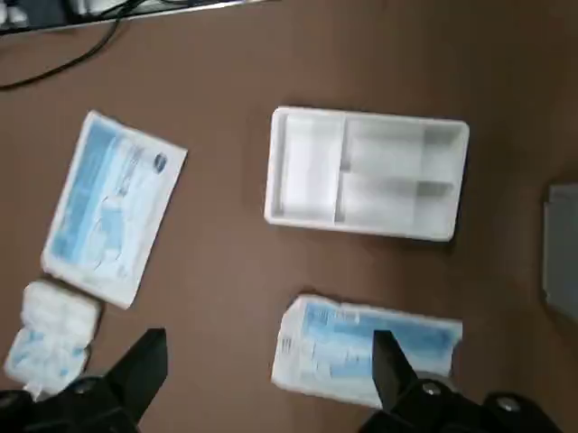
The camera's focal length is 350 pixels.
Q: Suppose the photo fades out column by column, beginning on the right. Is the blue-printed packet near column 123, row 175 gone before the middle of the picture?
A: no
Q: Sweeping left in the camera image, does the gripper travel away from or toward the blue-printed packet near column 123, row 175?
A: toward
